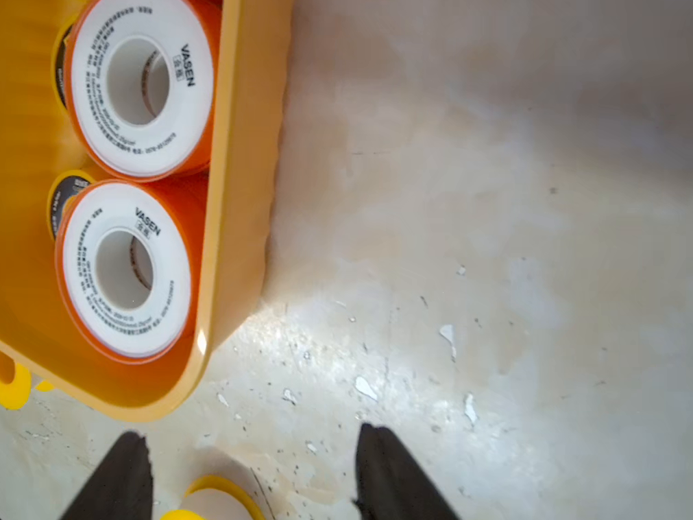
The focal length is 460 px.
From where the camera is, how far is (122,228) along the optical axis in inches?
6.97

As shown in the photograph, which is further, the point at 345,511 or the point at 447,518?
the point at 345,511

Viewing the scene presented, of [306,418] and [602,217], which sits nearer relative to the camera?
[602,217]

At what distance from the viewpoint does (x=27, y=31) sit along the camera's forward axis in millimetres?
200

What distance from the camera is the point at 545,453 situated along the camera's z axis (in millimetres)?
195

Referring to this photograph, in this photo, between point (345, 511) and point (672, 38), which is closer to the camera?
point (672, 38)

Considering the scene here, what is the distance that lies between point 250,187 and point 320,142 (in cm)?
4.3

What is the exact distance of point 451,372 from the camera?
0.199 m

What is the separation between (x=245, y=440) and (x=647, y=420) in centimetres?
16.4

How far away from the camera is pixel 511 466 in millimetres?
200

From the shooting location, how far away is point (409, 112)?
0.181m

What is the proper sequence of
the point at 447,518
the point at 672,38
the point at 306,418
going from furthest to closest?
the point at 306,418 > the point at 672,38 > the point at 447,518

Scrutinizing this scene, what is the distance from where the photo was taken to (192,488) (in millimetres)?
261

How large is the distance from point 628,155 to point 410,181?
0.222 feet

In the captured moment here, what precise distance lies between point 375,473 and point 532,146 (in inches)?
4.86

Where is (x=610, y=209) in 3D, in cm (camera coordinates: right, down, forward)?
(8.3, -1.7, 16.9)

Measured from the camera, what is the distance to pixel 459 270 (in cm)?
18.9

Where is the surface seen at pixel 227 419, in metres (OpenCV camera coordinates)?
(-0.063, 0.076, 0.243)

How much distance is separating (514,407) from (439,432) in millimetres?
31

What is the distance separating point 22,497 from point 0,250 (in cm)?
21.2

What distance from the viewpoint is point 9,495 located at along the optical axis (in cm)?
33.3

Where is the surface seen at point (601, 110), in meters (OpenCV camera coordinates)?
(0.080, -0.046, 0.163)

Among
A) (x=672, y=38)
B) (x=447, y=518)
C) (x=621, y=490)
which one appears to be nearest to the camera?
(x=447, y=518)
